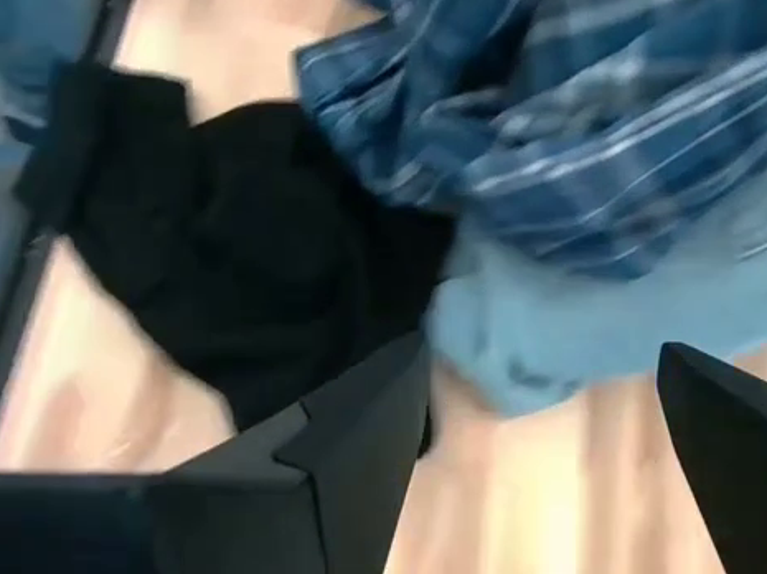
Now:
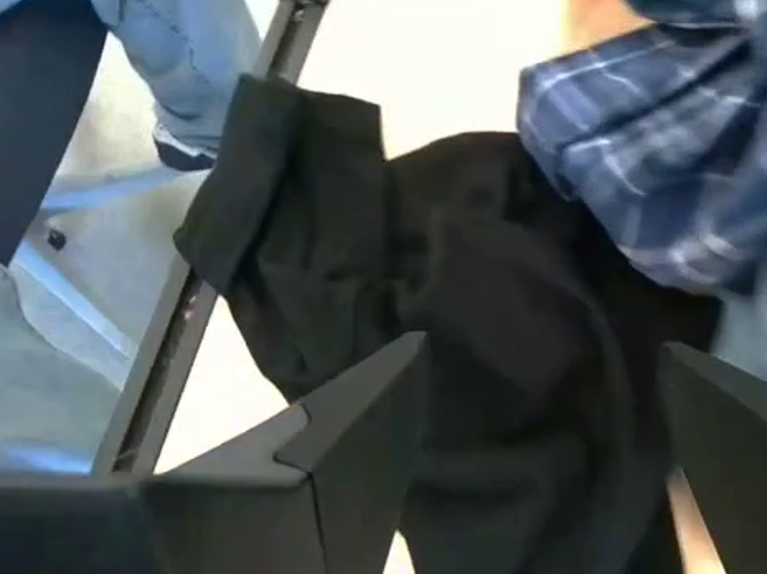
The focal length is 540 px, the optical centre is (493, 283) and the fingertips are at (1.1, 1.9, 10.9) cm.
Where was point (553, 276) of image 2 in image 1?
[321, 208]
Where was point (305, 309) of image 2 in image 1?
[131, 240]
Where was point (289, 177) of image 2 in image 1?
[109, 142]
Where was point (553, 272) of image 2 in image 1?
[321, 206]
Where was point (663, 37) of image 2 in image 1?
[383, 31]
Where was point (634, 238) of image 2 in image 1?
[370, 174]
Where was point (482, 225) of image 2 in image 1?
[272, 172]
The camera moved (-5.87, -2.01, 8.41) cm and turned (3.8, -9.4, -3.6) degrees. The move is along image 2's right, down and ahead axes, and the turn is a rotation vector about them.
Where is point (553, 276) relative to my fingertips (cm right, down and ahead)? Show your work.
Same point in image 1: (321, 208)
Lens distortion: small
With the camera's turn undone = (321, 208) rotated by (-3.8, 9.4, 3.6) degrees = (419, 239)
Disparity in x = 419 - 553 = -134 px
Pixels from centre = 419 - 493 = -74 px
Depth = (focal length × move right - pixels from centre × move ahead) / disparity = (540 × (-5.87) - (-74) × 8.41) / (-134) = (-3169.8 - (-622.34)) / (-134) = -2547.46 / (-134) = 19.0 cm
Right of the camera = (x - centre x) × depth / focal length = (553 - 493) × 19.0 / 540 = 2.1 cm
Down from the camera = (y - centre y) × depth / focal length = (276 - 283) × 19.0 / 540 = -0.2 cm
Offset = (right, down, depth) - fingertips = (2.1, -0.2, 19.0) - (1.1, 1.9, 10.9) = (1.0, -2.1, 8.1) cm
Between the fingers? no
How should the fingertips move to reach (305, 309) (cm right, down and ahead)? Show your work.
Same point in image 1: (131, 240)
Lens distortion: too large to triangulate
Depth by eye ≈ 18.6 cm
Right of the camera = (x - centre x) × depth / focal length = (305 - 493) × 18.6 / 540 = -6.5 cm
Down from the camera = (y - centre y) × depth / focal length = (309 - 283) × 18.6 / 540 = 0.9 cm
Offset = (right, down, depth) - fingertips = (-6.5, 0.9, 18.6) - (1.1, 1.9, 10.9) = (-7.6, -1.0, 7.7) cm
Between the fingers? no
